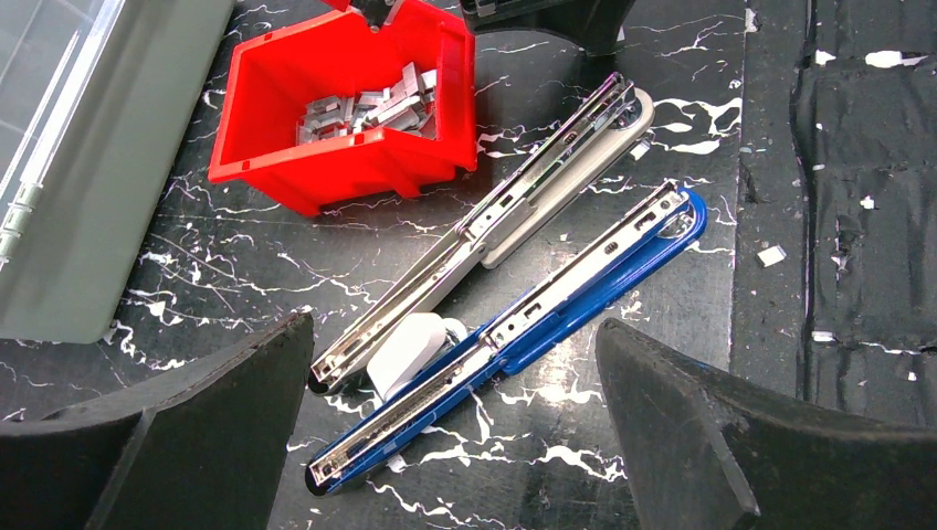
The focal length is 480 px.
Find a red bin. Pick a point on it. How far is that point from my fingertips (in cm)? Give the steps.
Where the fingertips would meet: pixel (452, 326), depth ≈ 14.9 cm
Red bin: pixel (317, 60), depth ≈ 37.3 cm
Forward = object depth - fingertip depth = 37.3 - 14.9 = 22.4 cm
Right of the fingertips ≈ -10.9 cm
Down from the fingertips ≈ -18.2 cm
Total distance = √(forward² + right² + down²) = √(22.4² + (-10.9)² + (-18.2)²) = 30.9 cm
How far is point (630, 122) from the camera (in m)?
0.306
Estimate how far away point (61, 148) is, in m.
0.365
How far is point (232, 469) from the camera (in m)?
0.099
